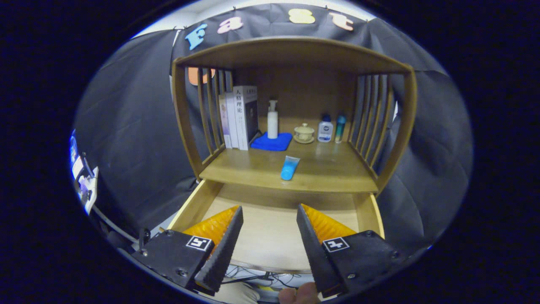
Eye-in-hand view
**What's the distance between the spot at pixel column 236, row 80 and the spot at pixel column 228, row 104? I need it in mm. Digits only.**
216

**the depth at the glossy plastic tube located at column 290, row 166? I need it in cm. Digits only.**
36.7

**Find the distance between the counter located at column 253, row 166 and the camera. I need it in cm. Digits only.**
42.3

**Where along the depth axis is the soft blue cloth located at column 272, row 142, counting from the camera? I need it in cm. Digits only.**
56.1

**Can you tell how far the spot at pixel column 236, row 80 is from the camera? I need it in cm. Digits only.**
54.0

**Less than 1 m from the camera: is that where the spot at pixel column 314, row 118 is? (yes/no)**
yes

